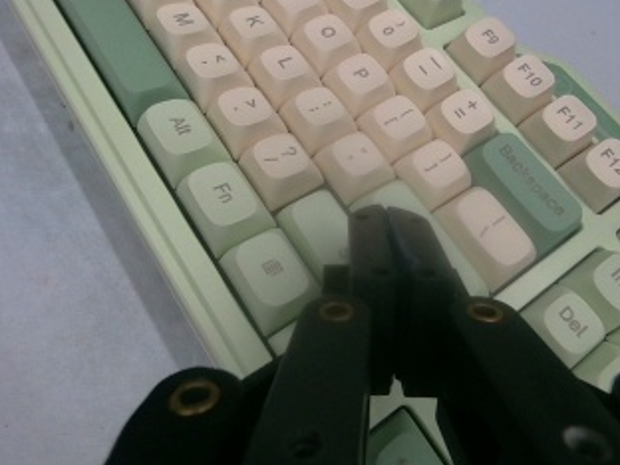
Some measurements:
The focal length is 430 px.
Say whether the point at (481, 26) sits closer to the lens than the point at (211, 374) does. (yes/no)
No.
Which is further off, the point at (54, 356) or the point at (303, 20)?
The point at (303, 20).
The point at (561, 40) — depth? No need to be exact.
21 cm.
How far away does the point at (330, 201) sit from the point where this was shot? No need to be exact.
11 cm.
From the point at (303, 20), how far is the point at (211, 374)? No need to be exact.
12 cm.
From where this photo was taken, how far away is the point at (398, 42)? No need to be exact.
14 cm.
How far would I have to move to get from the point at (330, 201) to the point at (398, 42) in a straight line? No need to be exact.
6 cm.
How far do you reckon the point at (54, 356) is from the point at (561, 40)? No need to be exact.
25 cm.
